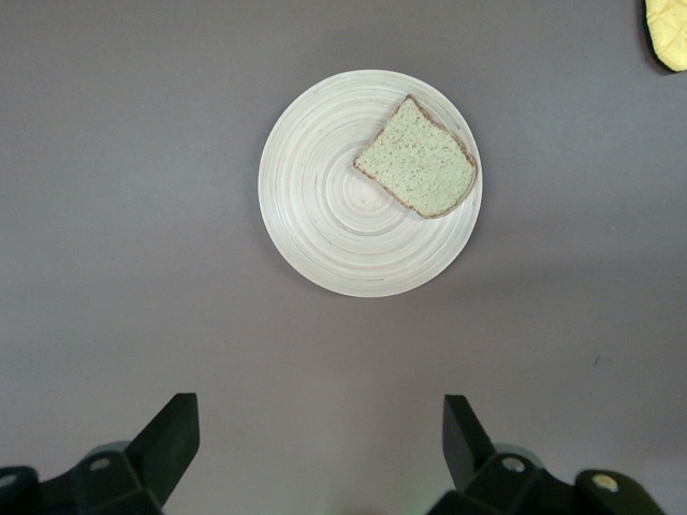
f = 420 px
How far is the surface at (108, 227) from me, looking through this camera?

The range from the camera to the surface at (108, 227) is 61.8cm.

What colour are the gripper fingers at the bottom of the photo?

Black

Estimate the camera's range to the surface at (503, 73).

The z-distance from the camera to the surface at (503, 73) is 56.8cm.

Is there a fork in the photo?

No, there isn't

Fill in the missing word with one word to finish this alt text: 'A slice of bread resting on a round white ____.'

Plate

Work out how far the surface at (440, 363) is from the camera's viewpoint.

Measured from the camera, the surface at (440, 363) is 63.6cm away.

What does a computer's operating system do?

It manages the computer's hardware and lets other programs run on it.

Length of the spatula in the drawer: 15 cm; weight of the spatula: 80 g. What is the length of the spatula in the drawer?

15 cm

Need depth of the plate located at (323, 225) from the camera.

From the viewpoint of this photo, the plate located at (323, 225) is 59.5cm away.

